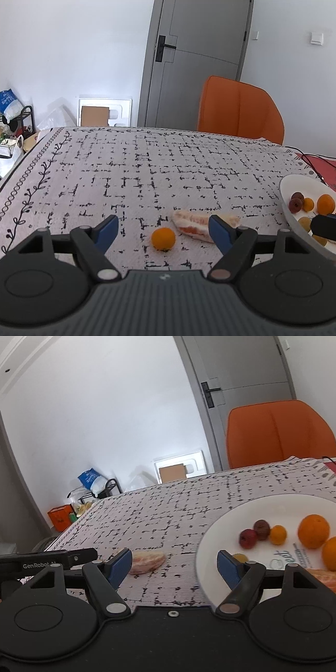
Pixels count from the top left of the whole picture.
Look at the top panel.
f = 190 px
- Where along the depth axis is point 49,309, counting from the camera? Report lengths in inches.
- Approx. 1.4 inches.
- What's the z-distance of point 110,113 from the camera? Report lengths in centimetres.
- Approx. 154.7 centimetres.
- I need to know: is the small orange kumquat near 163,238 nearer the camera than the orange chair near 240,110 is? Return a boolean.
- True
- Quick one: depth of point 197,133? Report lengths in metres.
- Approx. 0.487 metres.
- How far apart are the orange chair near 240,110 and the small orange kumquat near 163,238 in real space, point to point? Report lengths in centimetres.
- Approx. 75.4 centimetres.
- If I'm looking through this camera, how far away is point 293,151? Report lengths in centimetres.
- Approx. 55.1 centimetres.
